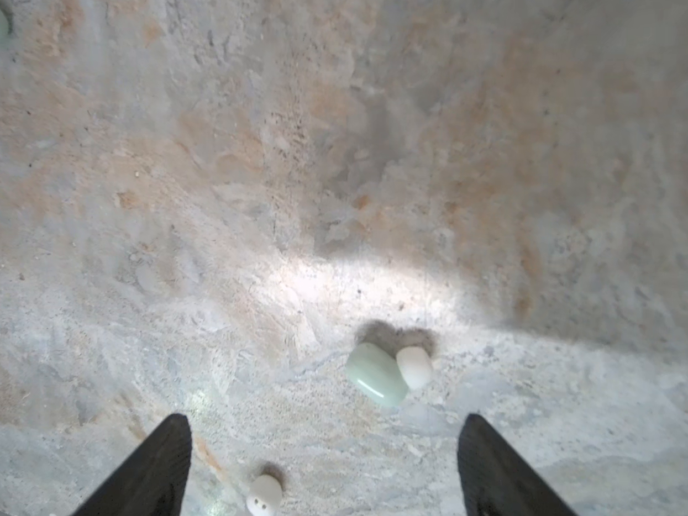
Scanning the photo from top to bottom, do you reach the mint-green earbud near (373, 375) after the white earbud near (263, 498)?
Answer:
no
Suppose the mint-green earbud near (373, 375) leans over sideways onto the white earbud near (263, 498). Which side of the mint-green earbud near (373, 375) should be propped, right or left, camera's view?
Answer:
left
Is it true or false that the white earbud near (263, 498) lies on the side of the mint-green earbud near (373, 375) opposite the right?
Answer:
true
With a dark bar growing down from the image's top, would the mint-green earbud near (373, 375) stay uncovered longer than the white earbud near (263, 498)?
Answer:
no
